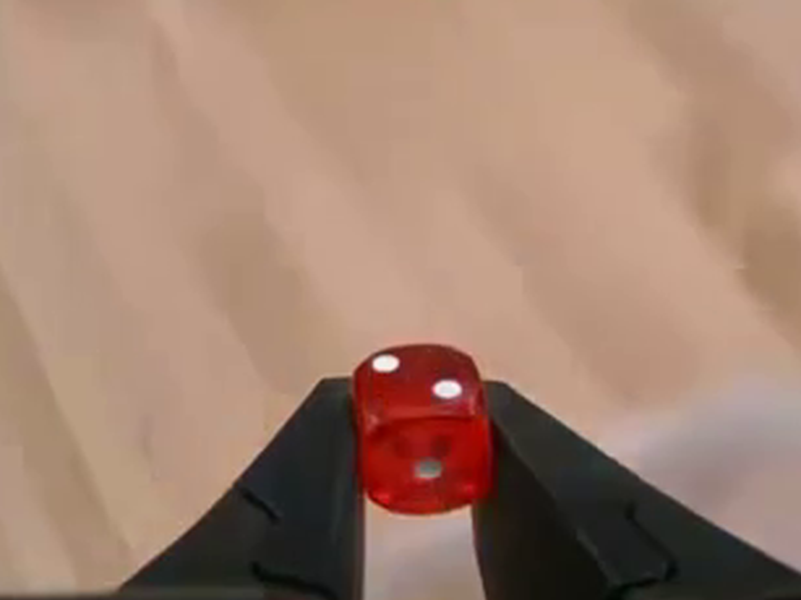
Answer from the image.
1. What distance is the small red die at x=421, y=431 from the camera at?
89 mm
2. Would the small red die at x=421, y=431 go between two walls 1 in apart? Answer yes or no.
yes
